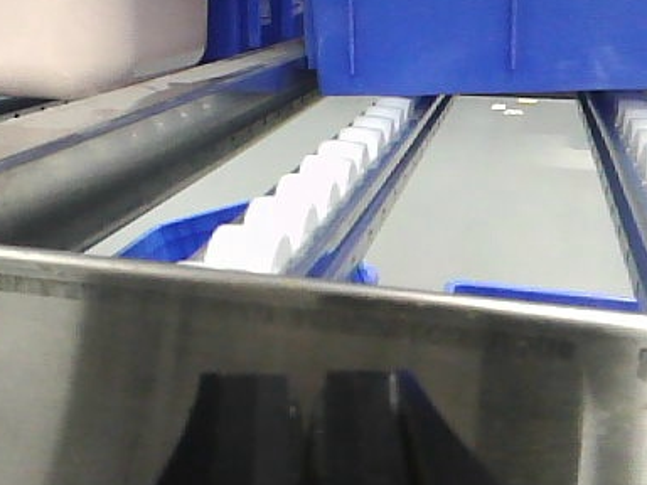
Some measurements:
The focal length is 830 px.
distance from camera to the spot at 545,26: 50.3 cm
nearer item, the spot at 157,420 vs the spot at 390,194: The spot at 157,420
d_depth(the spot at 211,152, the shelf rail at 267,329): 30.8 cm
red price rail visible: Nope
